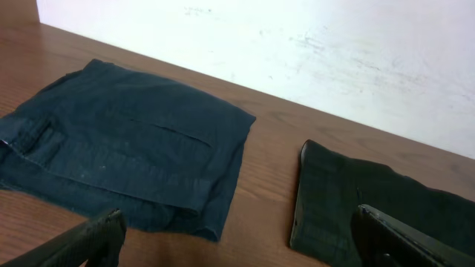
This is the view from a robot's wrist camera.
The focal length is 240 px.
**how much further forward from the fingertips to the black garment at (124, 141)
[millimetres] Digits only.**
169

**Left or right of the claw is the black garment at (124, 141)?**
left

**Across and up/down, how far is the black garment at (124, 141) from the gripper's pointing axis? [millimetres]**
left by 129, then down by 54

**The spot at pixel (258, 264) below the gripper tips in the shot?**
yes

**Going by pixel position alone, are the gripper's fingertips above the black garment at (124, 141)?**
no

